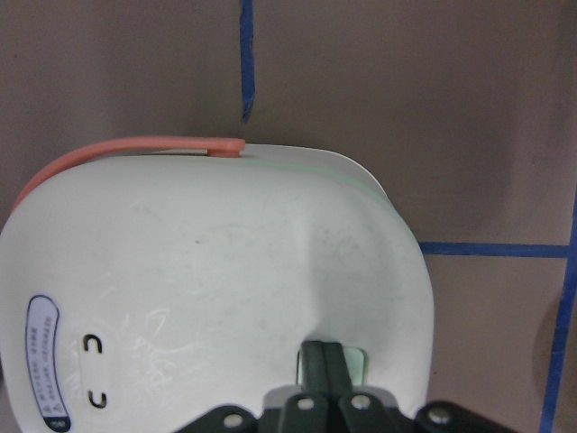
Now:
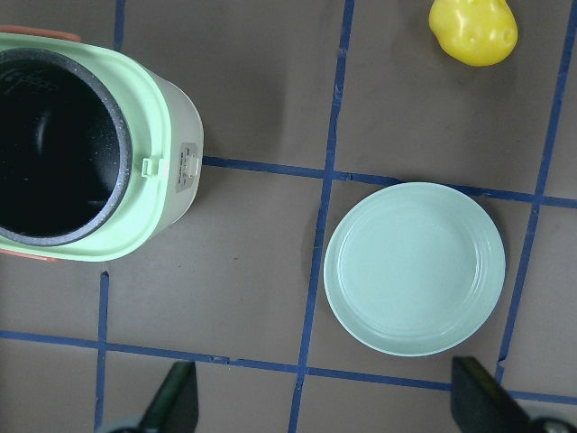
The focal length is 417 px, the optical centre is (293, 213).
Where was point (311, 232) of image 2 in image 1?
[548, 333]
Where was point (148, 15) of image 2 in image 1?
[289, 53]
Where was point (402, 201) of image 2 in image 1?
out of view
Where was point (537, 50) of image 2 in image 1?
out of view
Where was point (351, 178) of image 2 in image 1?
out of view
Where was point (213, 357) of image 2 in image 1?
out of view
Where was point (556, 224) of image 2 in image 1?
out of view
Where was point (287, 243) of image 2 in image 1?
[511, 349]
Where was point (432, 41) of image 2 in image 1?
out of view
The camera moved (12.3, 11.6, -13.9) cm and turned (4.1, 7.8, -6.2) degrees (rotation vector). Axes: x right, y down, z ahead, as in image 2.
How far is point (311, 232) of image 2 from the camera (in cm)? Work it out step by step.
In image 1: (548, 333)
Lens distortion: small
With the camera's turn undone = (548, 333) rotated by (-4.1, -7.8, 6.2) degrees = (466, 380)
Parallax in x = 466 − 311 = 155 px
Pixels from centre = 466 − 293 = 173 px
Depth = (focal length × move right − pixels from centre × move ahead) / parallax = (417 × 12.3 − 173 × (-13.9)) / 155 = (5129.1 − (-2404.7)) / 155 = 7533.8 / 155 = 48.6 cm
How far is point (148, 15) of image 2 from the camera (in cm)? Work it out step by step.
In image 1: (289, 53)
Lens distortion: small
With the camera's turn undone = (289, 53) rotated by (-4.1, -7.8, 6.2) degrees = (248, 83)
Parallax in x = 248 − 148 = 100 px
Pixels from centre = 248 − 293 = -45 px
Depth = (focal length × move right − pixels from centre × move ahead) / parallax = (417 × 12.3 − (-45) × (-13.9)) / 100 = (5129.1 − 625.5) / 100 = 4503.6 / 100 = 45.0 cm
